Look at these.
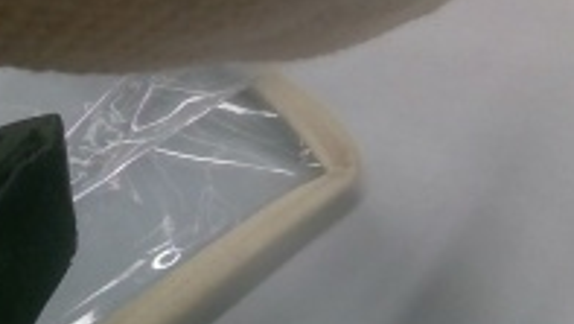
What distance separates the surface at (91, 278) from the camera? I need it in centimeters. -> 15.0 centimetres
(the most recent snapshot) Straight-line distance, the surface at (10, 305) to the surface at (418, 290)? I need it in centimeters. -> 11.0 centimetres
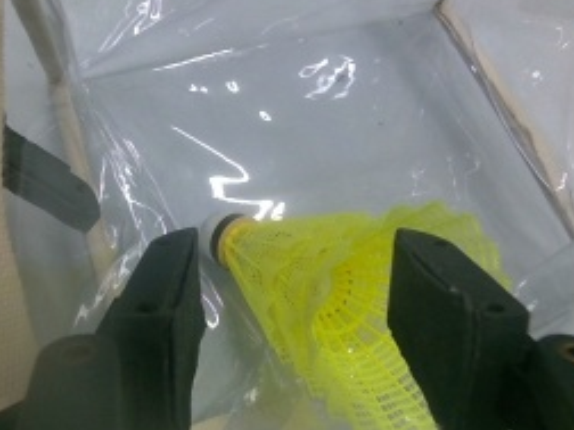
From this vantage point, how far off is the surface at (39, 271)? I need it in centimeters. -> 23.1 centimetres
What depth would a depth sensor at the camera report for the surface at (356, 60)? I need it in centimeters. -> 30.4 centimetres
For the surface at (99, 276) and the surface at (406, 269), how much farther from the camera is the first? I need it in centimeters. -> 13.0 centimetres
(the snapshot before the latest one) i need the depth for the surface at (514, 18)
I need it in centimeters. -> 23.8 centimetres
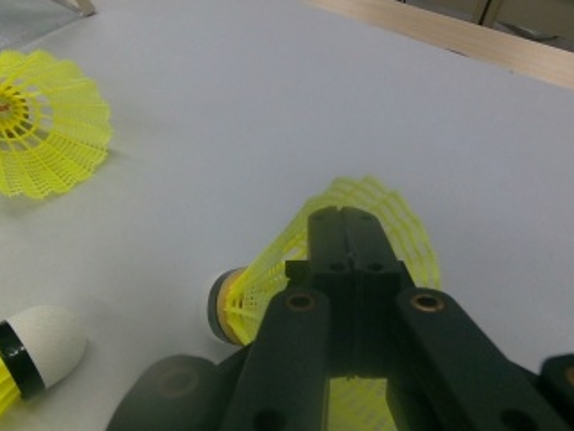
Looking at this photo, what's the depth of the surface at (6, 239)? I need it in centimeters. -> 17.8 centimetres
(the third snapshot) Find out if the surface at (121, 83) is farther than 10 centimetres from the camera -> Yep
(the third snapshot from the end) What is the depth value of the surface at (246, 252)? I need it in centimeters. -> 15.1 centimetres
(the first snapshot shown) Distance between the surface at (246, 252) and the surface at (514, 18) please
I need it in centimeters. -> 15.0 centimetres
